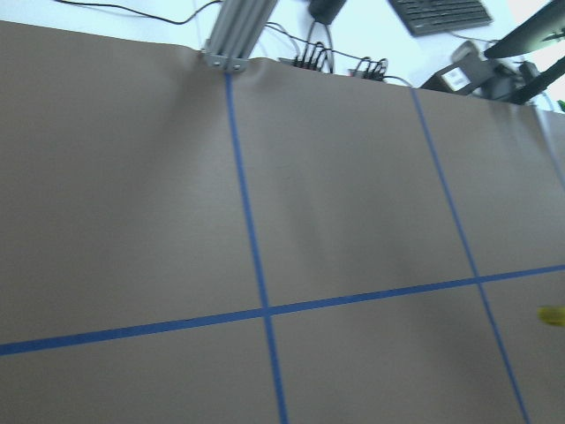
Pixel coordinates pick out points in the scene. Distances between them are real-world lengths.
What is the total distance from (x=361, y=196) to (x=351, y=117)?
0.14 metres

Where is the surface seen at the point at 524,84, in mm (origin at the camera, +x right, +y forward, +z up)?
(549, 926, 293)

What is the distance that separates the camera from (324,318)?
0.50m

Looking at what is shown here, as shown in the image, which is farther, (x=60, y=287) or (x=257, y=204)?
(x=257, y=204)

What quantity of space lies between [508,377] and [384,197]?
0.31 m

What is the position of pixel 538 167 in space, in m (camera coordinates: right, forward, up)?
(0.493, 0.789, 0.089)

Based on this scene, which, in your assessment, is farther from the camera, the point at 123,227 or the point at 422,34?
the point at 422,34

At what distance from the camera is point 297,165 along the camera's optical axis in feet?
1.90

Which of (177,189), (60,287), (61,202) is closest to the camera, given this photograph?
(60,287)

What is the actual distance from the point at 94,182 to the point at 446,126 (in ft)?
1.91

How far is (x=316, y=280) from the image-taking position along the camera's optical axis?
1.704 feet

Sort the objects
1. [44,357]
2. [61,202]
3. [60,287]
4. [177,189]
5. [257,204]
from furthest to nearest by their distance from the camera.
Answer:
[257,204] > [177,189] > [61,202] > [60,287] > [44,357]

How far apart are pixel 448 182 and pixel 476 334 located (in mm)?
244

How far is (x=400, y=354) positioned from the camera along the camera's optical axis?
0.52m

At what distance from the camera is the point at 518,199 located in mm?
731

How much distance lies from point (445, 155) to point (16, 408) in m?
0.68

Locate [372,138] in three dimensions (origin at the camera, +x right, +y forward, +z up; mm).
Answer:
(144, 654, 120)

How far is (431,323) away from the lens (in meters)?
0.56

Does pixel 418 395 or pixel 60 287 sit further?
pixel 418 395

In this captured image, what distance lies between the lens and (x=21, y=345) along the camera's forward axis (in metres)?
0.38

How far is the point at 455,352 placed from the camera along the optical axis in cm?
55.6

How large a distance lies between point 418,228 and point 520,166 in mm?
306

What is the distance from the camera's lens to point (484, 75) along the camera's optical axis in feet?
2.95
